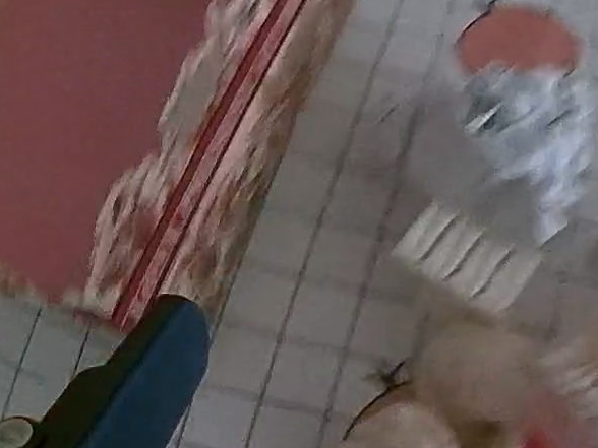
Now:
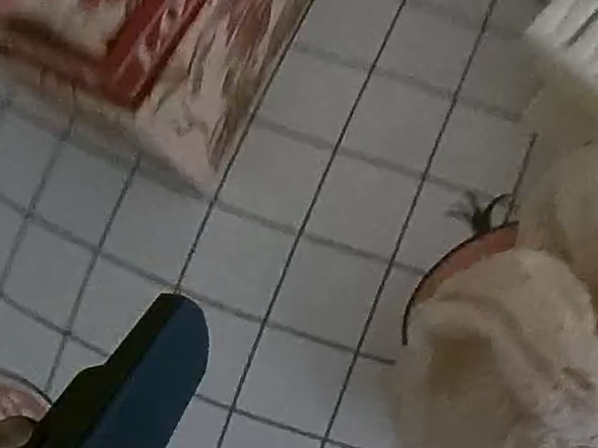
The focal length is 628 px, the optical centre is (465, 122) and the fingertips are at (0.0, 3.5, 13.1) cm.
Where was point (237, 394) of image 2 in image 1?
out of view
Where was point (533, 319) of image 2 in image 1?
out of view
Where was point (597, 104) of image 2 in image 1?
[449, 297]
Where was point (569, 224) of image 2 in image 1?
[442, 381]
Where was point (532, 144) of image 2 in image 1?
[425, 320]
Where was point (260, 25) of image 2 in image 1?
[213, 261]
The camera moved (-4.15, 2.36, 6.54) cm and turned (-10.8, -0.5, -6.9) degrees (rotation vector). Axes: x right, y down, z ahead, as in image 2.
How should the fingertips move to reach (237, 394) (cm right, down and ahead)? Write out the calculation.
In image 1: out of view, so can't triangulate
Estimated depth ~ 15.1 cm
Right of the camera ~ -6.2 cm
Down from the camera ~ 7.4 cm
From the fingertips = (right, down, depth) - fingertips = (-6.2, 7.4, 15.1) - (0.0, 3.5, 13.1) = (-6.2, 3.9, 2.0) cm
Would closing now pinch that exact spot? no
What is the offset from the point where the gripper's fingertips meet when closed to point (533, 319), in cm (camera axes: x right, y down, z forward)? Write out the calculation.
In image 1: out of view, so can't triangulate
Estimated depth ~ 13.5 cm
Right of the camera ~ 1.5 cm
Down from the camera ~ 4.4 cm
From the fingertips = (right, down, depth) - fingertips = (1.5, 4.4, 13.5) - (0.0, 3.5, 13.1) = (1.5, 0.9, 0.4) cm
Would closing now pinch that exact spot? maybe
